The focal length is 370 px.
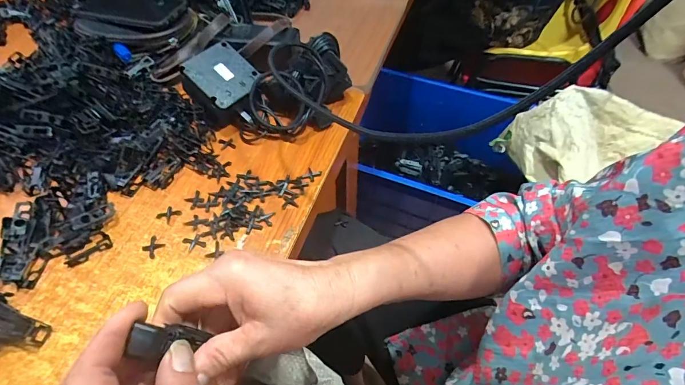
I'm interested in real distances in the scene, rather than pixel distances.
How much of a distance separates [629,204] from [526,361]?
0.456ft

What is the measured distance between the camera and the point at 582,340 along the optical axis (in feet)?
0.811

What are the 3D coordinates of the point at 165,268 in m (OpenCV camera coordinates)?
(-0.166, 0.071, 0.351)

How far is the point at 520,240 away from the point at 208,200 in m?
0.310

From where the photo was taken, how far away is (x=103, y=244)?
0.363 m

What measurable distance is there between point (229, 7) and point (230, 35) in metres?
0.140

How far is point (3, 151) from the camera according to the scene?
0.425 metres

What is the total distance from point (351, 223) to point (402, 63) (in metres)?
0.789

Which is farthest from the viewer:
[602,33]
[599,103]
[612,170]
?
[602,33]

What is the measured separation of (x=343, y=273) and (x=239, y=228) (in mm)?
155

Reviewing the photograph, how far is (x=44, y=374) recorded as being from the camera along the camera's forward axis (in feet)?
0.956

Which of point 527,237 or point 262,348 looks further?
point 527,237

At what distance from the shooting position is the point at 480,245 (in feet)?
1.052

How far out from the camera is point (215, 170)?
16.89 inches

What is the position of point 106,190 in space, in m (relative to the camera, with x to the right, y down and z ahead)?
(-0.257, -0.002, 0.407)

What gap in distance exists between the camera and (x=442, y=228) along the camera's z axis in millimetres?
329

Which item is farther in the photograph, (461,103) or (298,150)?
(461,103)

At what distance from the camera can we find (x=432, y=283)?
303 mm

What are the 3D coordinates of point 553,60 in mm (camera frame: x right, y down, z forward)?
(549, -342, 971)

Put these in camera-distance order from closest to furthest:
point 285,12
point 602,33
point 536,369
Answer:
point 536,369, point 285,12, point 602,33

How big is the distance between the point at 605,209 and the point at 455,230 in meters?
0.118

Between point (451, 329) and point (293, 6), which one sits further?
point (293, 6)

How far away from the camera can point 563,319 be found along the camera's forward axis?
26.9cm
